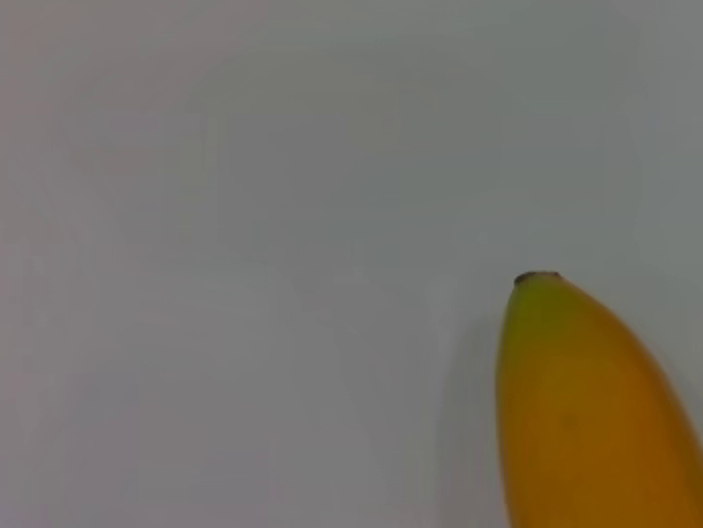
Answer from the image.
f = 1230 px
Going straight from the desk located at (155, 130) to the spot at (234, 175) covers 0.027 m.
The desk located at (155, 130) is at a depth of 0.312 m.
The spot at (175, 267) is at a depth of 0.287 m.
